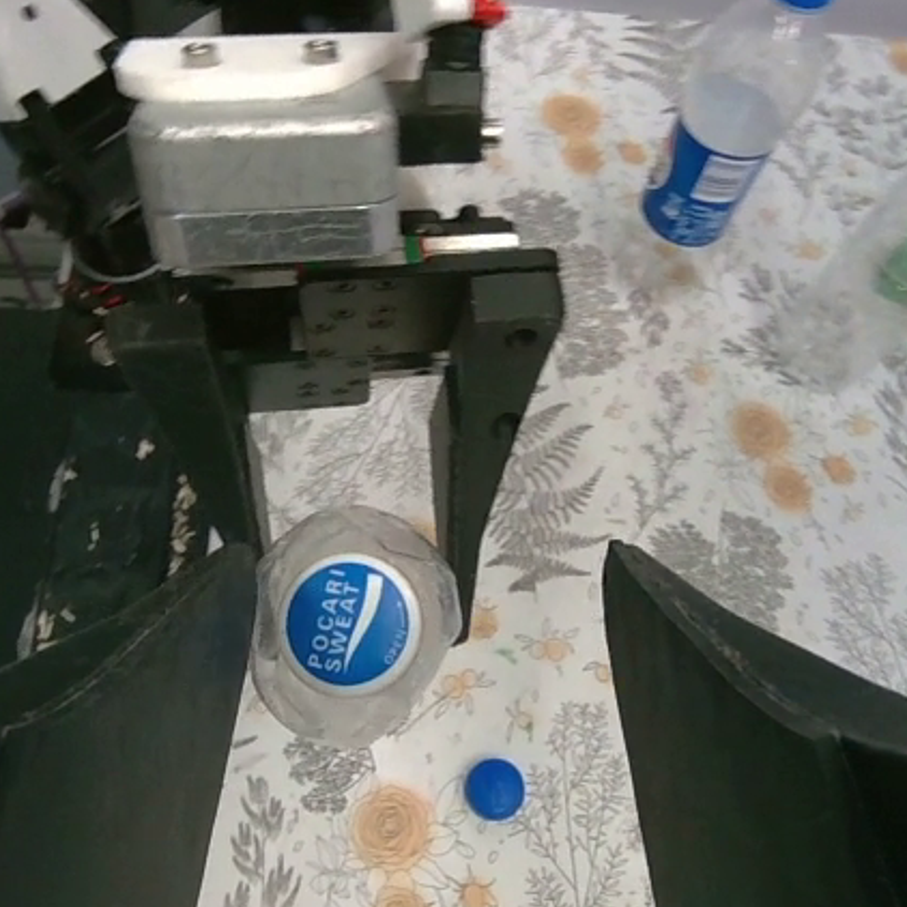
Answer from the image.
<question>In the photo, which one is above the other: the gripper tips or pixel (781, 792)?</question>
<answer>The gripper tips appear above pixel (781, 792) in the photo.</answer>
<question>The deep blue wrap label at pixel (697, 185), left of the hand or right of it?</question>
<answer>Right, I think.</answer>
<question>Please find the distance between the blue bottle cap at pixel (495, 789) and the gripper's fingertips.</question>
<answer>That's about 12.4 in.</answer>
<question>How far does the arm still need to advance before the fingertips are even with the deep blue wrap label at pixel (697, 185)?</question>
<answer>13.2 in in the pointing direction.</answer>
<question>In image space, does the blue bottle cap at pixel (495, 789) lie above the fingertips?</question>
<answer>No.</answer>
